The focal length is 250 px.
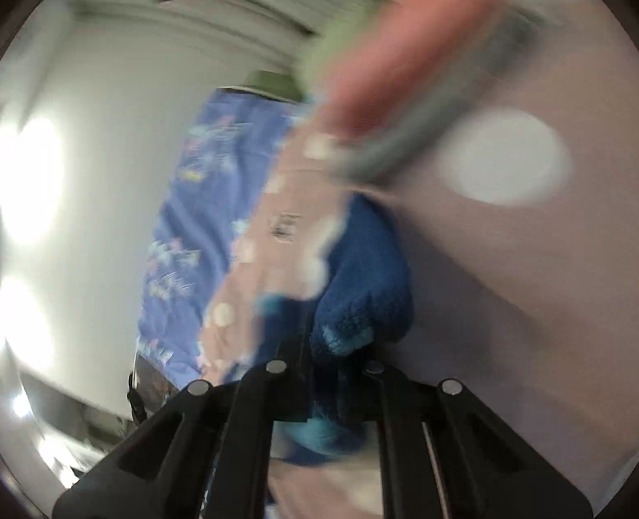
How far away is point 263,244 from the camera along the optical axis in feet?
2.122

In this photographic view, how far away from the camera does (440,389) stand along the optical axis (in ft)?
0.214

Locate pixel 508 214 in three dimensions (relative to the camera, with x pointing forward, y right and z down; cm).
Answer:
(10.0, 9.7, -2.2)

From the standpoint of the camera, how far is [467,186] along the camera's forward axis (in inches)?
4.95

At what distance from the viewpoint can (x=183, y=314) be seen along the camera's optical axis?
1.096 m

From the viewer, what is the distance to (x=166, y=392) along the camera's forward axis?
1159 mm

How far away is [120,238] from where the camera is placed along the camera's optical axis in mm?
1045

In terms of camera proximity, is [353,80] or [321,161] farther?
[321,161]

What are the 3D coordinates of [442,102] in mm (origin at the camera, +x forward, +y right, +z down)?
(137, 87, -110)

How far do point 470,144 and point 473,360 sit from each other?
129 mm

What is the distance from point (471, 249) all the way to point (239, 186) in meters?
1.019

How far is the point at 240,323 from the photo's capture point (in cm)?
66.7

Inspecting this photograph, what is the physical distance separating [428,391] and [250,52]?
4.855 ft

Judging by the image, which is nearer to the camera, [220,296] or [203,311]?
[220,296]

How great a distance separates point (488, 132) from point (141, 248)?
1441 millimetres

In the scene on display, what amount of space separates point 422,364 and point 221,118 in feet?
3.933

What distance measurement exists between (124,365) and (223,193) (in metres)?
1.367

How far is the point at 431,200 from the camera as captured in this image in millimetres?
147

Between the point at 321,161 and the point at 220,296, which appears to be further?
the point at 220,296

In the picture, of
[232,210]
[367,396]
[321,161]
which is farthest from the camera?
[232,210]

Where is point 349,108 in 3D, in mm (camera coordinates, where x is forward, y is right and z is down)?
(155, 21, -108)

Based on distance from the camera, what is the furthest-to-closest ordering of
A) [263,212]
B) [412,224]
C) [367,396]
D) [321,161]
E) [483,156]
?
[263,212]
[321,161]
[412,224]
[483,156]
[367,396]

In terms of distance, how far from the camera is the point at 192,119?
103.5 cm
